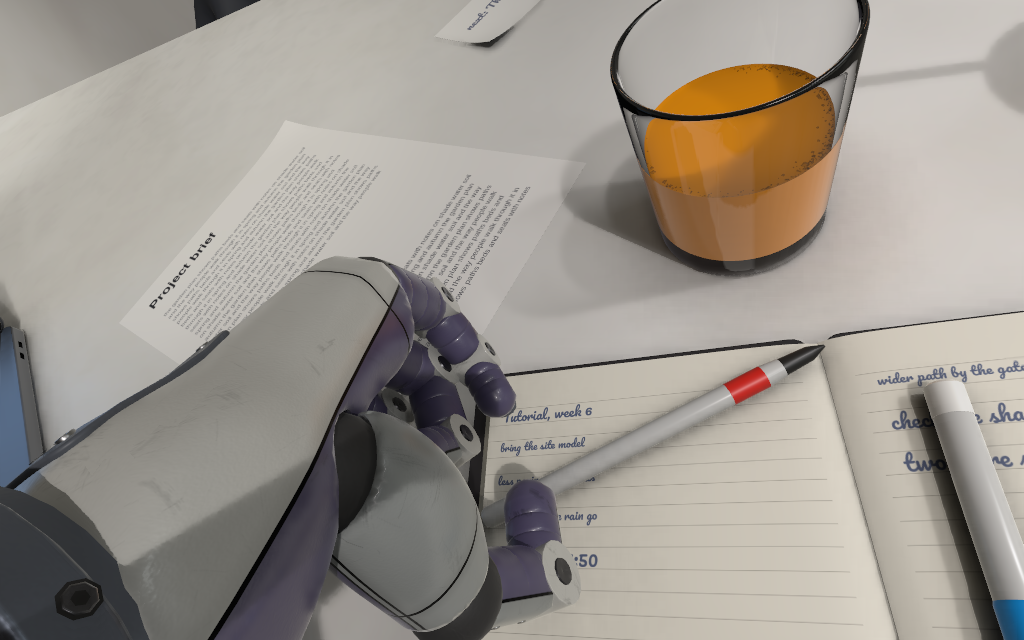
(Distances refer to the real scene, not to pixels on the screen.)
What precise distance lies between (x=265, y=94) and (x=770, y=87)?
0.47 m

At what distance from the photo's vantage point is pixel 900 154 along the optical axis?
0.24 m

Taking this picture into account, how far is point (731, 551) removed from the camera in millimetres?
177

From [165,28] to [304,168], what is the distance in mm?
1348

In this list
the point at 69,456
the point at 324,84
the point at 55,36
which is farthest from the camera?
the point at 55,36

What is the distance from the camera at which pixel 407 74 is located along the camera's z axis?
0.44 meters

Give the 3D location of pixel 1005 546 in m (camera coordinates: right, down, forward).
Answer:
(0.131, 0.060, 0.143)

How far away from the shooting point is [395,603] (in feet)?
0.34

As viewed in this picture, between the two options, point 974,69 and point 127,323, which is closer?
point 974,69

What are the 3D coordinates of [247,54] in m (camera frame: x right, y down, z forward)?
(-0.291, -0.292, 0.593)

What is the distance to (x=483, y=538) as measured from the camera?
0.12m

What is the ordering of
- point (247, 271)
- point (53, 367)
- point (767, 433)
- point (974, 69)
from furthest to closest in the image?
1. point (53, 367)
2. point (247, 271)
3. point (974, 69)
4. point (767, 433)

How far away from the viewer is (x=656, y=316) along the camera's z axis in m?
0.24

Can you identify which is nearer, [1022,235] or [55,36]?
[1022,235]

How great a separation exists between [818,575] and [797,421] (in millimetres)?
50

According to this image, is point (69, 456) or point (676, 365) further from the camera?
point (676, 365)

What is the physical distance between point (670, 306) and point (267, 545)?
0.661ft

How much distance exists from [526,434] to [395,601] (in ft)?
0.41

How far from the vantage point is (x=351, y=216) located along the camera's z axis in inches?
14.38

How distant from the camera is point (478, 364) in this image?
0.619 feet

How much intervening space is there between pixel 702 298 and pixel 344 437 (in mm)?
185

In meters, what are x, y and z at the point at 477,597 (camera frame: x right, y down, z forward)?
(-0.007, 0.059, 0.114)

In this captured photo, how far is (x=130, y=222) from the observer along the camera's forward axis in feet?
1.60
